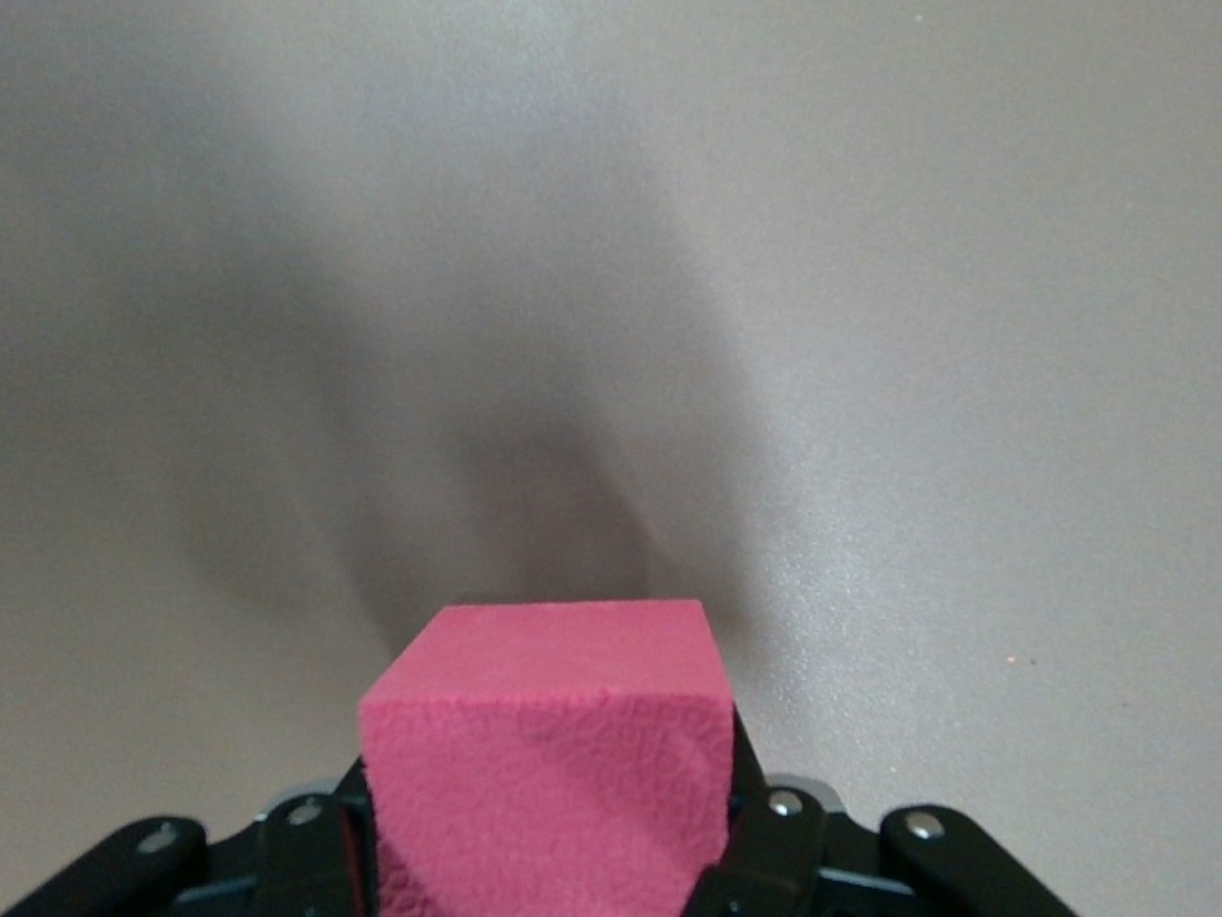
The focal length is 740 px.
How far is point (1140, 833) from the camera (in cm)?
18.5
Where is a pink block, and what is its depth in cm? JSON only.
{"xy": [548, 744], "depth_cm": 11.6}
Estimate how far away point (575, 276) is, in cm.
19.2
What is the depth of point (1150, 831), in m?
0.18
